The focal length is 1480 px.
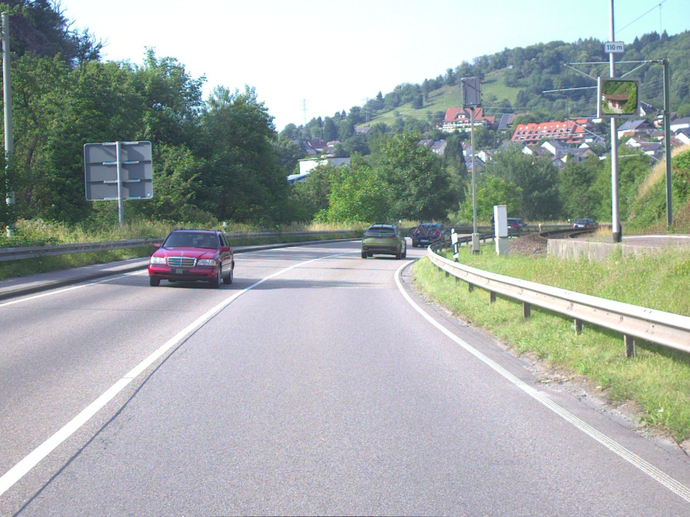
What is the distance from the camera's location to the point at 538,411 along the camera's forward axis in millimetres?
12151

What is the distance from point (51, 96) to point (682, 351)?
186ft

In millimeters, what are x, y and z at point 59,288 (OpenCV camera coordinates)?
(-5999, 621, 30982)

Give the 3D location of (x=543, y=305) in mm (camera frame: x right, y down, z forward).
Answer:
(2951, 693, 22071)

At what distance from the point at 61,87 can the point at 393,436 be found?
56.3 meters

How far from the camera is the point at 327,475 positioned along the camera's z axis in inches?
351

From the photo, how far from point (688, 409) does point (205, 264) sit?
2627 cm

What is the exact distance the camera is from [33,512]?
7695mm

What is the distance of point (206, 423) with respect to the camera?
11.2 metres

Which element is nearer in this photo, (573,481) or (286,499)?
(286,499)

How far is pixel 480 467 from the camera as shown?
935 cm

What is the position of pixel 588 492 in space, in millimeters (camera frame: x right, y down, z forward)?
(1389, 1330, 8475)

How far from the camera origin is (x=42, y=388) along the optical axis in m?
13.3

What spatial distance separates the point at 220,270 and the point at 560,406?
24619 mm

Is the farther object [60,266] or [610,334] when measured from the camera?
[60,266]

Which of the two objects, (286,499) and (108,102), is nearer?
(286,499)

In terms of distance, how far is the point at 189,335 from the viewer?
19503 millimetres

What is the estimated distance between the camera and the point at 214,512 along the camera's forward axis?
7.71 meters

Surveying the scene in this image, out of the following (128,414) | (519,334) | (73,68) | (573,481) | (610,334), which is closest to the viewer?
(573,481)

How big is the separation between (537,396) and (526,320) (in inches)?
304

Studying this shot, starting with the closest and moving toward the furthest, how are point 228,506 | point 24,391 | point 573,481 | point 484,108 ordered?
1. point 228,506
2. point 573,481
3. point 24,391
4. point 484,108

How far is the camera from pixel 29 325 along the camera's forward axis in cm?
2069

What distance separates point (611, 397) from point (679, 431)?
242cm
